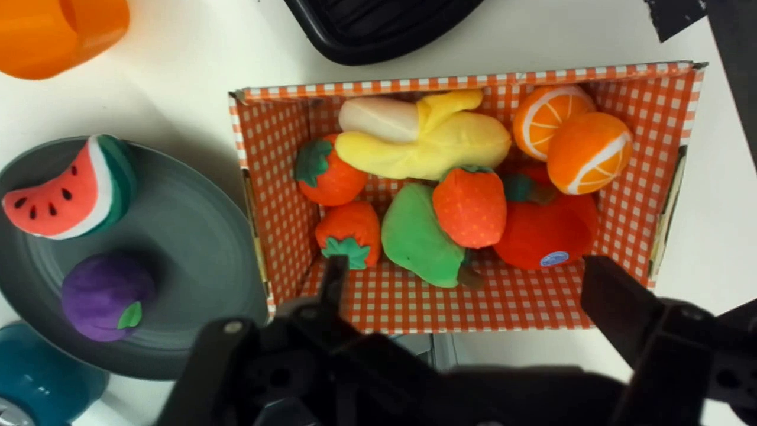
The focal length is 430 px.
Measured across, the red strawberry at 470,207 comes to 5 centimetres.
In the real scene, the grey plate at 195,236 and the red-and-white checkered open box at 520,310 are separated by 29 centimetres, point to point.
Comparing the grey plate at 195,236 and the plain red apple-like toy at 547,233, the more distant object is the grey plate.
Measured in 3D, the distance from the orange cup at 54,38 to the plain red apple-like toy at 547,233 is 37 centimetres.
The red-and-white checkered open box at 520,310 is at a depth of 32 centimetres.
